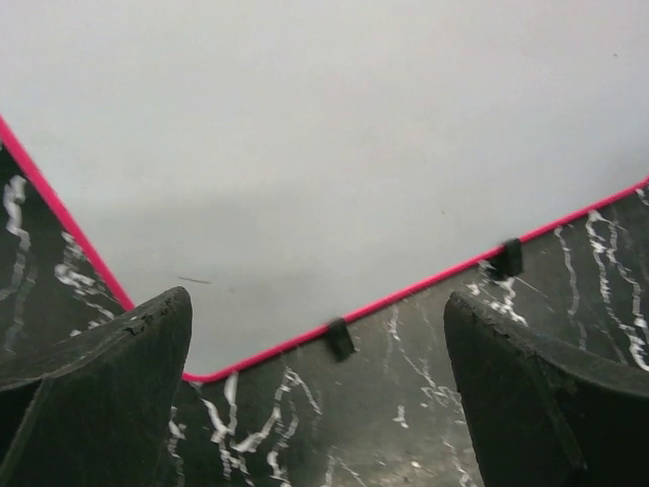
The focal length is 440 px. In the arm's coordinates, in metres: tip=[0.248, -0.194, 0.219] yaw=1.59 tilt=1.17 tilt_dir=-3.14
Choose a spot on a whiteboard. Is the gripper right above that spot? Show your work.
Whiteboard: at (291, 151)
Where the gripper would land: (307, 345)
Gap right in the picture ≈ -0.013 m
Gap up in the picture ≈ 0.095 m
Picture right, in the arm's axes = (cos(yaw), sin(yaw)) = (cos(1.59), sin(1.59)) = (-0.019, 1.000)
Picture up, in the arm's axes = (-sin(yaw), cos(yaw)) = (-1.000, -0.019)
Move = gap right × picture right + gap up × picture up = -0.013 × (-0.019, 1.000) + 0.095 × (-1.000, -0.019) = (-0.095, -0.015) m
New position = tip + move = (0.248, -0.194) + (-0.095, -0.015) = (0.153, -0.209) m
Length of the move = √((-0.095)² + (-0.015)²) = 0.096 m
Lined up (within 0.02 m)? 0.096 ≥ 0.02, so no
